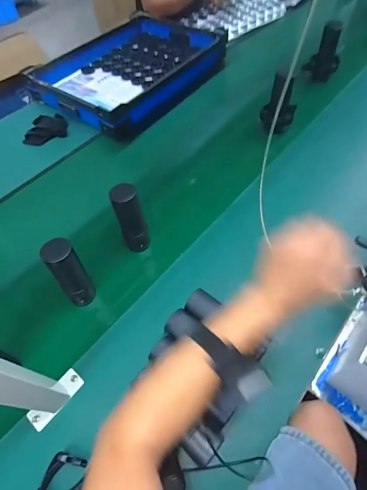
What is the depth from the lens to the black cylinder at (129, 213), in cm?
65.1
